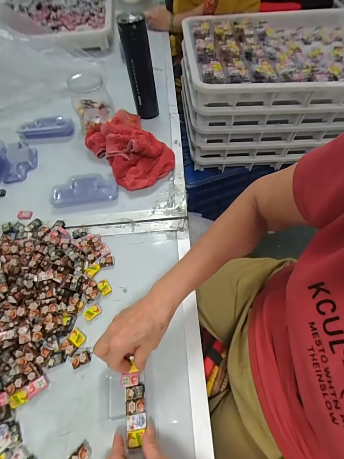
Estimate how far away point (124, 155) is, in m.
0.546
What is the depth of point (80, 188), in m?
0.531
